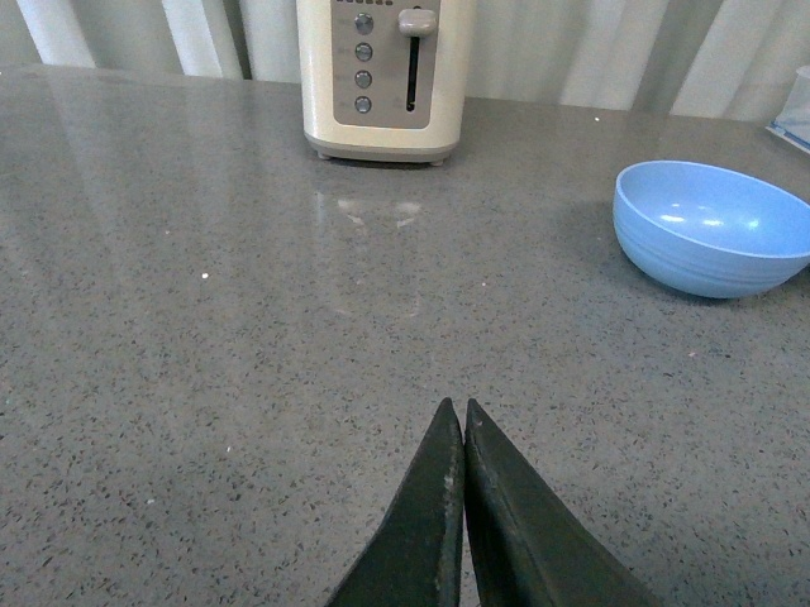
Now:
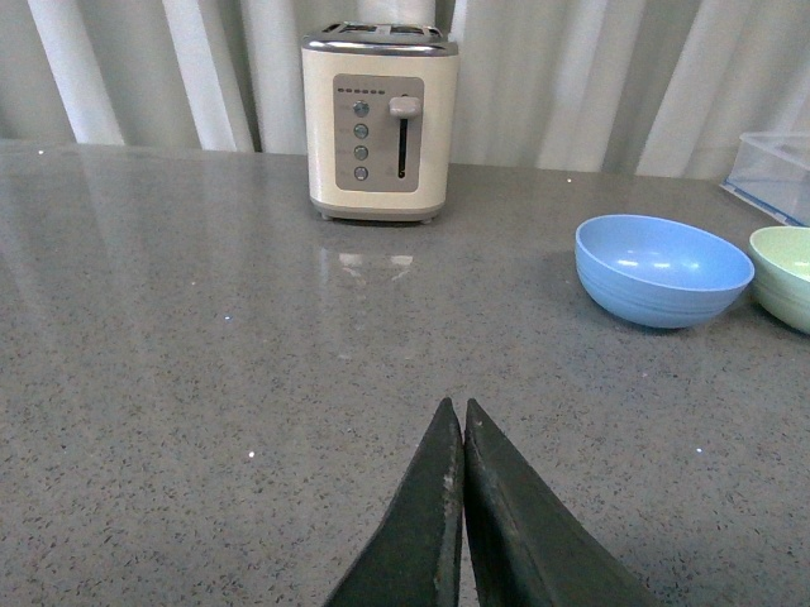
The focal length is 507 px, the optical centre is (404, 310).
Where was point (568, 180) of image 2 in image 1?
[596, 118]
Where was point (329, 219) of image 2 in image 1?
[326, 158]
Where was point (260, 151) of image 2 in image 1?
[249, 78]
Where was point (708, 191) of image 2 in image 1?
[752, 135]
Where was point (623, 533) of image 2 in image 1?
[677, 559]
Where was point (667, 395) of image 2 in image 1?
[720, 380]
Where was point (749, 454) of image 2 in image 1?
out of view
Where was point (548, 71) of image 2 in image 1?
out of view
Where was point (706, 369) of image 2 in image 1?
[763, 349]
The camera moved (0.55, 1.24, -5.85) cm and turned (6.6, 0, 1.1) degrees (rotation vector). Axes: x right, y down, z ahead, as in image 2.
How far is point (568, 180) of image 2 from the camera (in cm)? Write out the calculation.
In image 1: (596, 118)
Lens distortion: small
With the camera's turn undone = (596, 118) rotated by (-6.6, 0, -1.1) degrees = (586, 179)
Parallax in x = 586 - 568 = 18 px
Pixels from centre = 586 - 404 = 182 px
Depth = (focal length * move right - pixels from centre * move ahead) / parallax = (507 * 0.55 - 182 * (-5.85)) / 18 = (278.85 - (-1064.7)) / 18 = 1343.55 / 18 = 74.6 cm
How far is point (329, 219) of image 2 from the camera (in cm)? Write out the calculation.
In image 1: (326, 158)
Lens distortion: small
With the camera's turn undone = (326, 158) rotated by (-6.6, 0, -1.1) degrees = (326, 221)
Parallax in x = 326 - 329 = -3 px, too small to triangulate
Depth ≈ 58.6 cm
